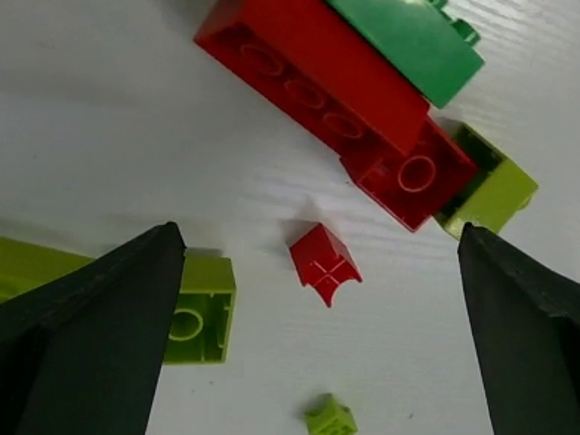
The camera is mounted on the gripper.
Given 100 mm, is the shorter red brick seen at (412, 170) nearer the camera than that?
No.
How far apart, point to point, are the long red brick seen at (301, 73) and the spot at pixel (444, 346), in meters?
About 0.154 m.
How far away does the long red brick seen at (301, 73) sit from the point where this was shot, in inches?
About 6.4 in.
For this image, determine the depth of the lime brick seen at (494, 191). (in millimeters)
About 185 mm.
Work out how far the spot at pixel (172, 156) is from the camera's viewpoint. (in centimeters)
About 19.0 cm.
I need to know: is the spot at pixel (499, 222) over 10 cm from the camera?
Yes.
